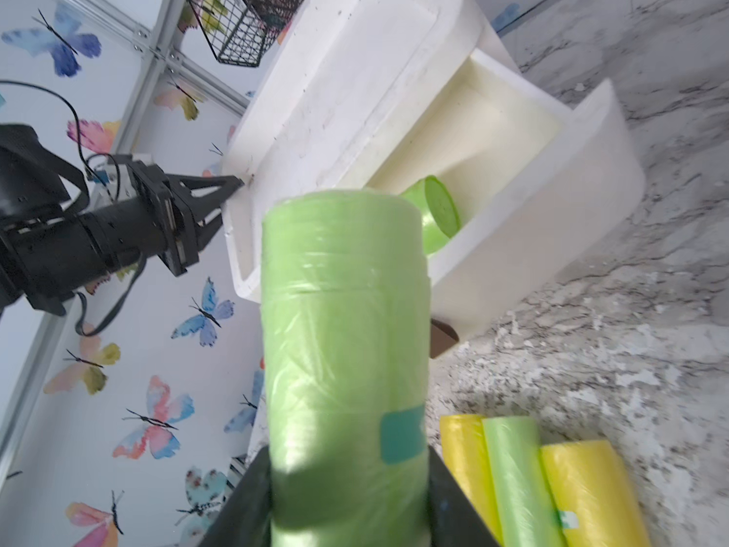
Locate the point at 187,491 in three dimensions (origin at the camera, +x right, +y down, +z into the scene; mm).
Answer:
(-361, 412, 630)

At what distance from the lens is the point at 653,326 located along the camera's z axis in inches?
11.49

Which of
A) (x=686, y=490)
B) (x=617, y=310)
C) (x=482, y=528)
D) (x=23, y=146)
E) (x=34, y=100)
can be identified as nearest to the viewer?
(x=482, y=528)

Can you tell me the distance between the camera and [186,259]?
331 millimetres

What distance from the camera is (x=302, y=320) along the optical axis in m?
0.071

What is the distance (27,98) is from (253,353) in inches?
23.76

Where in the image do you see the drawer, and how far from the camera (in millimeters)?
(577, 190), 158 millimeters

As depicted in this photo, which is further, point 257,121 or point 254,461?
point 257,121

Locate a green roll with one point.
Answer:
[344,343]

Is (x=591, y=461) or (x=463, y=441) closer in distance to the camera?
(x=591, y=461)

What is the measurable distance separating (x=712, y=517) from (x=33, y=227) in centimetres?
53.6

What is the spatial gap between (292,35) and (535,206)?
287 mm

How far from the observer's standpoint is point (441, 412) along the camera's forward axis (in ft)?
1.301

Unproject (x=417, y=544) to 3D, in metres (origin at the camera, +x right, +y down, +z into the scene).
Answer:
(0.011, 0.056, 0.073)

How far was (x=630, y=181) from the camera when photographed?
168 millimetres

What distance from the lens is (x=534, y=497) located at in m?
0.275

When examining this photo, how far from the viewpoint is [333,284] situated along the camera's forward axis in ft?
0.232

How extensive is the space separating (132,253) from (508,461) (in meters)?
0.377

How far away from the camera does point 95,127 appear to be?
0.580 meters
